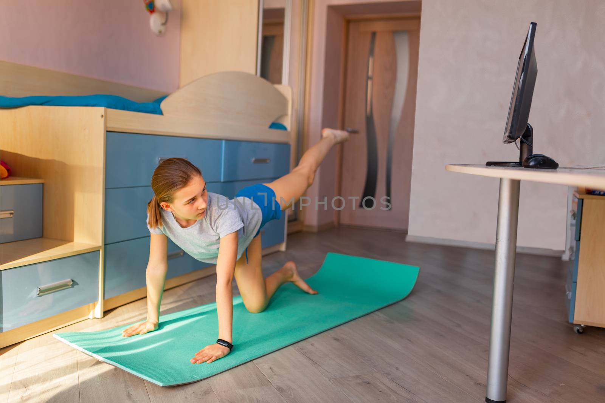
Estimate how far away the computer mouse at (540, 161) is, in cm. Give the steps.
Edge pixels: (522, 163), (558, 164)
Physical size: about 10.1 cm
Apparent size = sqrt((558 - 522)^2 + (164 - 163)^2) = 36 px
Focal length: about 500 px
Depth = focal length * physical size / apparent size = 500 * 10.1 / 36 = 140.3 cm
